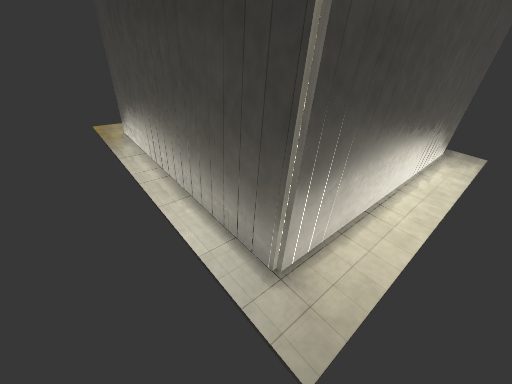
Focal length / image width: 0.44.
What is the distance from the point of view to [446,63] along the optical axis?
2.347 meters

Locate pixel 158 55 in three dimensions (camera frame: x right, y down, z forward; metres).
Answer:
(-0.971, -1.359, 2.314)

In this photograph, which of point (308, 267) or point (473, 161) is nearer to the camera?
point (308, 267)

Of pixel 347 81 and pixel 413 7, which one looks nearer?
pixel 347 81

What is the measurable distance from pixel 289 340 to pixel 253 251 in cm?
75.7

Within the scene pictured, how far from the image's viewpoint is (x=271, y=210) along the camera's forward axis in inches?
66.46

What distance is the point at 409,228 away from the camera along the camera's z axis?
2551mm

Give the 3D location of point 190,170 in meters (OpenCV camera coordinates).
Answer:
(-0.729, -0.239, 2.584)

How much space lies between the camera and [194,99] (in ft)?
6.694

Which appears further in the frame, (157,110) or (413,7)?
(157,110)

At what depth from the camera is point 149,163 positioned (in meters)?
3.429

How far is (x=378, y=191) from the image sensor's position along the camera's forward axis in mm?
2797

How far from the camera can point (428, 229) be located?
2.559 m

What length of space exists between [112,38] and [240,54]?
292.4cm

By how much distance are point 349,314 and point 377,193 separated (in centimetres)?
163.9

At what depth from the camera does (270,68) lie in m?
1.298

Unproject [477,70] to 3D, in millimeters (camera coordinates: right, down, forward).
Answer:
(3238, -1776, 3396)

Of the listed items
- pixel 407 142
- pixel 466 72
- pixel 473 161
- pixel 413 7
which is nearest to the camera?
pixel 413 7

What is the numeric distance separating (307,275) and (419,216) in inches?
69.92

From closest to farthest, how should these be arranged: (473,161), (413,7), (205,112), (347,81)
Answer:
(347,81) → (413,7) → (205,112) → (473,161)

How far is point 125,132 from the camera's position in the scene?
435.6 cm

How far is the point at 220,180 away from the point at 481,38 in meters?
3.547

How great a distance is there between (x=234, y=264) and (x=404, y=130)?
218.1 centimetres
